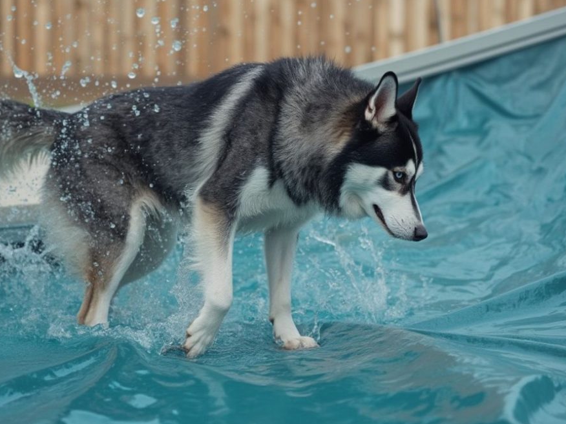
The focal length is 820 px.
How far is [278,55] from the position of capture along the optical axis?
691 centimetres

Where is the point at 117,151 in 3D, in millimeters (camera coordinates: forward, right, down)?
(3766, -761, -276)

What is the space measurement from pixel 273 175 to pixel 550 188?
112 inches

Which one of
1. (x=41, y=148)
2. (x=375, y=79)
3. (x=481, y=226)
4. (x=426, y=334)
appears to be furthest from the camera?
(x=375, y=79)

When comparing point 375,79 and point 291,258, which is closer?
point 291,258

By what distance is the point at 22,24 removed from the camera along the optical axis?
245 inches

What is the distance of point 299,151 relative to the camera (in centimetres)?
345

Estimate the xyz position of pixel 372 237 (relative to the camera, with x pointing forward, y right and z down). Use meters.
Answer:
(5.54, 0.61, 0.17)

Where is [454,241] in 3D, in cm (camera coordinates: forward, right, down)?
(529, 111, 19)

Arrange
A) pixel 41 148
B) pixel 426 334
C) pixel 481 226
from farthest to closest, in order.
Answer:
pixel 481 226 → pixel 41 148 → pixel 426 334

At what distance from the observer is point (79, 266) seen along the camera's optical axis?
12.5ft

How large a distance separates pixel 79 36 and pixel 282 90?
132 inches

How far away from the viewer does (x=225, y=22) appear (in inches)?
268

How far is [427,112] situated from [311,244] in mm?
1855

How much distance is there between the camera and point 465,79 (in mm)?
6836

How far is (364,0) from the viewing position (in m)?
7.06

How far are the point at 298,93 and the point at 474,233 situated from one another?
2254mm

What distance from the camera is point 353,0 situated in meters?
7.05

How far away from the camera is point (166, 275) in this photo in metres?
4.98

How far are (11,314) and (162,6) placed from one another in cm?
339

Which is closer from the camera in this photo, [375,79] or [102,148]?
[102,148]

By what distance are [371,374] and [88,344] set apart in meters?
1.15
